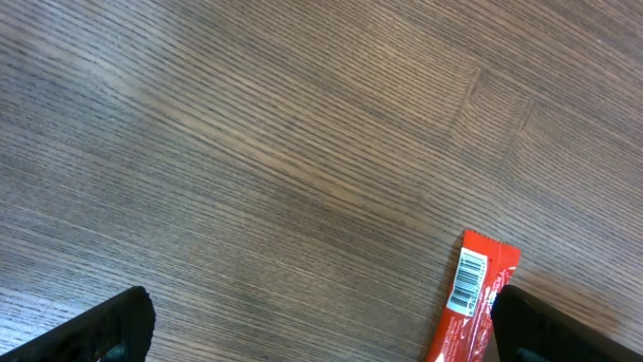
<question>At what distance from the camera does pixel (287, 153) appear? Tell me briefly.</question>
<answer>The range from the camera to pixel (287, 153) is 6.5 inches.</answer>
<question>At what distance from the camera does pixel (519, 273) appear? Tell me briefly.</question>
<answer>The range from the camera to pixel (519, 273) is 7.4 inches.</answer>
<question>At what distance from the camera does pixel (582, 293) appear? Tell me briefly.</question>
<answer>The range from the camera to pixel (582, 293) is 7.7 inches.</answer>
<question>At what distance from the camera does pixel (147, 140) appear? Tell me briefly.</question>
<answer>The range from the camera to pixel (147, 140) is 6.1 inches.</answer>
<question>At what distance from the camera does pixel (362, 311) appear? Tell me briefly.</question>
<answer>The range from the camera to pixel (362, 311) is 6.9 inches.</answer>
<question>At what distance from the camera does pixel (597, 117) appear? Tell me briefly.</question>
<answer>The range from the camera to pixel (597, 117) is 7.5 inches.</answer>
